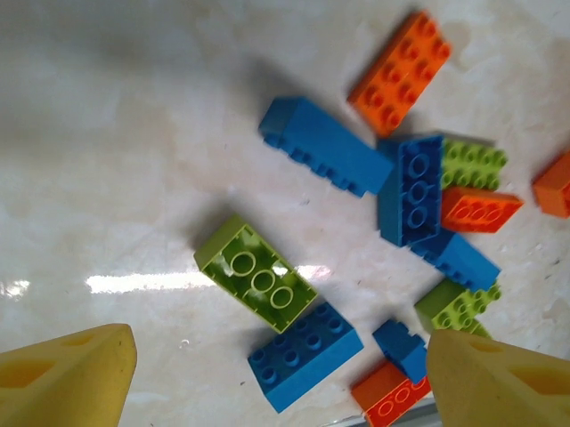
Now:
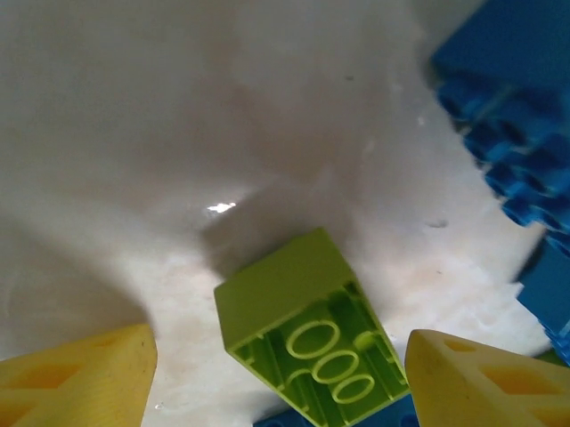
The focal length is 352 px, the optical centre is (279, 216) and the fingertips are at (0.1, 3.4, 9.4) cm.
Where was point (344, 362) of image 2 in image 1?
[267, 278]
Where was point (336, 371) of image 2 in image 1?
[265, 285]
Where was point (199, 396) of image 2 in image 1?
[206, 335]
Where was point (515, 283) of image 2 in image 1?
[379, 230]
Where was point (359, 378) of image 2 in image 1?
[280, 288]
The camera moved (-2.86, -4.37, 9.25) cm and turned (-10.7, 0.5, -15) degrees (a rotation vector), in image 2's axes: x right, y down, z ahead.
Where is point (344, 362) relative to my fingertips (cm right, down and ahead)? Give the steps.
Same point in image 1: (267, 278)
Lens distortion: small
Corrected for the turn = (267, 278) rotated by (10.7, -0.5, 15) degrees = (257, 207)
Parallax in y = 207 - 362 = -155 px
Pixels from centre = 207 - 216 = -9 px
Depth = (focal length * move down - pixels from centre * move ahead) / parallax = (352 * (-4.37) - (-9) * 9.25) / (-155) = (-1538.24 - (-83.25)) / (-155) = -1454.99 / (-155) = 9.4 cm
Right of the camera = (x - centre x) * depth / focal length = (344 - 279) * 9.4 / 352 = 1.7 cm
Down from the camera = (y - centre y) * depth / focal length = (362 - 216) * 9.4 / 352 = 3.9 cm
From the fingertips = (right, down, depth) - fingertips = (1.7, 3.9, 9.4) - (0.1, 3.4, 9.4) = (1.6, 0.5, 0.0) cm
Between the fingers? yes
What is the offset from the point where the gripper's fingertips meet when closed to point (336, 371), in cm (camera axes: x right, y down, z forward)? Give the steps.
Same point in image 1: (265, 285)
Lens distortion: small
Corrected for the turn = (265, 285) rotated by (10.7, -0.5, 15) degrees = (254, 213)
Parallax in y = 213 - 371 = -158 px
Pixels from centre = 213 - 216 = -3 px
Depth = (focal length * move down - pixels from centre * move ahead) / parallax = (352 * (-4.37) - (-3) * 9.25) / (-158) = (-1538.24 - (-27.75)) / (-158) = -1510.49 / (-158) = 9.6 cm
Right of the camera = (x - centre x) * depth / focal length = (336 - 279) * 9.6 / 352 = 1.6 cm
Down from the camera = (y - centre y) * depth / focal length = (371 - 216) * 9.6 / 352 = 4.2 cm
From the fingertips = (right, down, depth) - fingertips = (1.6, 4.2, 9.6) - (0.1, 3.4, 9.4) = (1.5, 0.8, 0.2) cm
Between the fingers? yes
